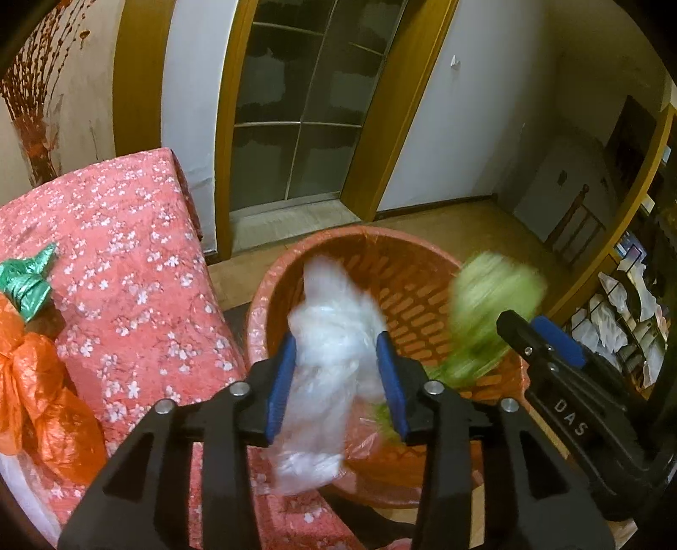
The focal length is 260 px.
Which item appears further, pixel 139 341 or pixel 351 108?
pixel 351 108

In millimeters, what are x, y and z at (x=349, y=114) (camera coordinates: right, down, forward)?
(76, -957, 1328)

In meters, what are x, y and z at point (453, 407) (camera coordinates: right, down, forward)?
(0.035, 0.039, 0.065)

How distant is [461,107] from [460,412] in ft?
6.585

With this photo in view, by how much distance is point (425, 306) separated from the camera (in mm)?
343

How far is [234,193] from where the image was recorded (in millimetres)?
1281

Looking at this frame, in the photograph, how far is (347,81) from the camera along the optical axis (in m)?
1.135

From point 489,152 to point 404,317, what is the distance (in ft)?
8.748

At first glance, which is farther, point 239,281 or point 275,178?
point 275,178

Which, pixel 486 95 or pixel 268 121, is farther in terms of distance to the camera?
pixel 486 95

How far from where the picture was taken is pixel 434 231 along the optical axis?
1.952 meters

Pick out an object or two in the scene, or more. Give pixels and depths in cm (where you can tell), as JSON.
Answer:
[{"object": "clear plastic bag", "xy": [334, 339]}, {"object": "orange bag", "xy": [38, 402]}, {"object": "orange basket", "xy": [406, 271], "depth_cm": 32.9}, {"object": "green bag", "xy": [28, 277]}]

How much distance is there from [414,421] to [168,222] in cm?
24.9

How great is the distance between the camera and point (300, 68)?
949 mm

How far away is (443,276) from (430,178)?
1821 millimetres

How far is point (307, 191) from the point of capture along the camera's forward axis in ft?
5.304

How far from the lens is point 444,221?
2153 mm

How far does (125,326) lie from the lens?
13.0cm
